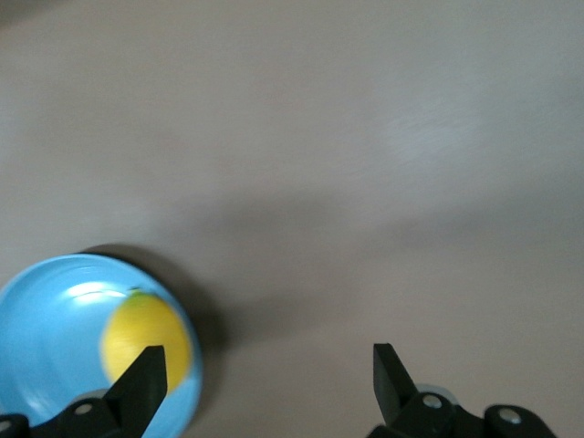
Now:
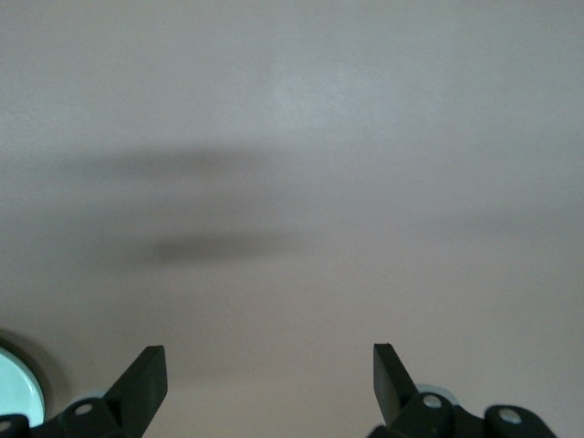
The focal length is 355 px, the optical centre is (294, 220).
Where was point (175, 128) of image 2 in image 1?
[513, 191]
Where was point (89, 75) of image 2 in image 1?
[397, 153]
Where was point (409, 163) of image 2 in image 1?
out of view
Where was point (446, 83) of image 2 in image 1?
out of view
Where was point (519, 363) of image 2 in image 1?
out of view
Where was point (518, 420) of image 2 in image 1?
on the gripper
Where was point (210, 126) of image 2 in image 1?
[560, 177]
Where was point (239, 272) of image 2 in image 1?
out of view
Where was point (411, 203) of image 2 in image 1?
out of view
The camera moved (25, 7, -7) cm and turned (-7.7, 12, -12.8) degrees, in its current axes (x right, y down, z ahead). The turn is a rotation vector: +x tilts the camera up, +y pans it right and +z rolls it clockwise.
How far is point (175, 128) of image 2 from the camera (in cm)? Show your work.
Same point in image 1: (513, 191)
Lens distortion: small
Corrected for the turn = (513, 191) rotated by (7.7, -12, 12.8) degrees = (429, 185)
Shift in x = 429 - 175 = 254 px
Pixels from centre = 429 - 294 = 135 px
Depth = (focal length * move right - pixels from centre * move ahead) / shift = (355 * 25 - 135 * (-7)) / 254 = (8875 - (-945)) / 254 = 9820 / 254 = 38.7 cm
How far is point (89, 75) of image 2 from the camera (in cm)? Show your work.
Same point in image 1: (397, 153)
Lens distortion: small
Corrected for the turn = (397, 153) rotated by (7.7, -12, 12.8) degrees = (340, 123)
Shift in x = 340 - 89 = 251 px
Pixels from centre = 340 - 294 = 46 px
Depth = (focal length * move right - pixels from centre * move ahead) / shift = (355 * 25 - 46 * (-7)) / 251 = (8875 - (-322)) / 251 = 9197 / 251 = 36.6 cm
